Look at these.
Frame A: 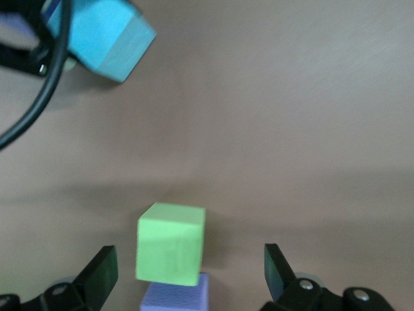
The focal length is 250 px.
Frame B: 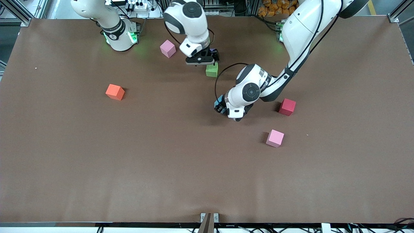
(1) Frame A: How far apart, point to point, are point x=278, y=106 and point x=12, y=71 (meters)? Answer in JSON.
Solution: {"value_m": 0.292}
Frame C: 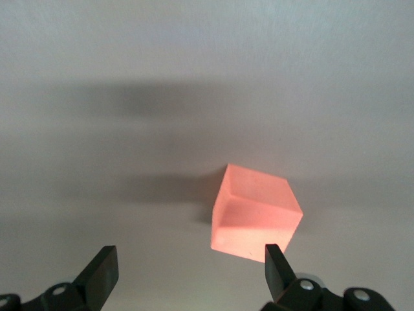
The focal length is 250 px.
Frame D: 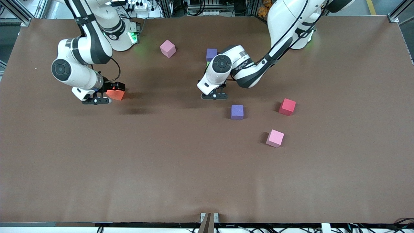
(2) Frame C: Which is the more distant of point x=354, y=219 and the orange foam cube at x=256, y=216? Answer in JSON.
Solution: {"value": "point x=354, y=219"}
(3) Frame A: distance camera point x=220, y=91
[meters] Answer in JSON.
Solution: {"value_m": 0.260}
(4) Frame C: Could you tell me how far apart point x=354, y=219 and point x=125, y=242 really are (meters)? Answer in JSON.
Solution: {"value_m": 0.257}
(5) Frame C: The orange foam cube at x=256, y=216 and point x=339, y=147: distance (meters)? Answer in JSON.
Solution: {"value_m": 0.107}
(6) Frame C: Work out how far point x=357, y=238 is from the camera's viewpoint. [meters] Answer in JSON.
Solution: {"value_m": 0.274}
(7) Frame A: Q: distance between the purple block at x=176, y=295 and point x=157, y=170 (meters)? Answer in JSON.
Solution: {"value_m": 0.127}
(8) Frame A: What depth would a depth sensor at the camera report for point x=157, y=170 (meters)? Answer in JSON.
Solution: {"value_m": 0.278}
